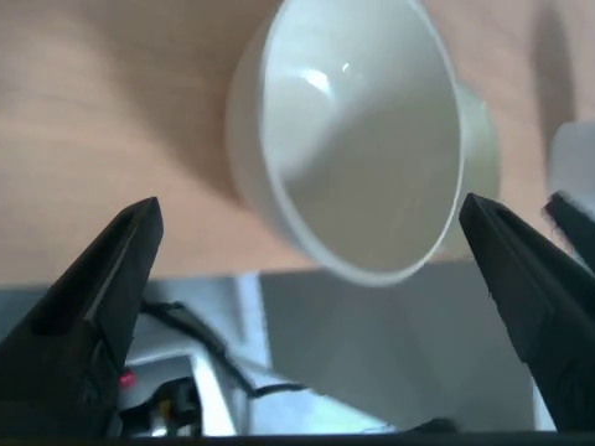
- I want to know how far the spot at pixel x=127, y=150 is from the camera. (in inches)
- That's 6.7 inches.
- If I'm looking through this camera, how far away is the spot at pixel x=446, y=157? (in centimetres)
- The camera is 22.8 centimetres from the spot at pixel x=446, y=157.
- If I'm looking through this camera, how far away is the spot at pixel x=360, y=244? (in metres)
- 0.212 metres.
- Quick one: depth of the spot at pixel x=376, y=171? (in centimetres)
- 23.7 centimetres, roughly.
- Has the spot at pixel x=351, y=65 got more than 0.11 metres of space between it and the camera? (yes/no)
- Yes.
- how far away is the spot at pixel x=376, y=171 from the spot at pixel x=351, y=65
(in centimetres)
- My estimate is 6.1 centimetres.
